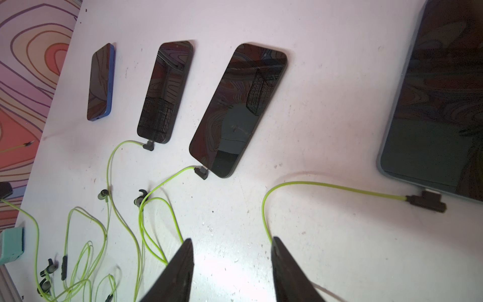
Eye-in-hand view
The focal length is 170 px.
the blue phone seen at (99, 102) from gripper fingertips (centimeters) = 39.4
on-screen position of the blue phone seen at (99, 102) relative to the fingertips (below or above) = above
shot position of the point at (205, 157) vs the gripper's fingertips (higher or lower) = higher
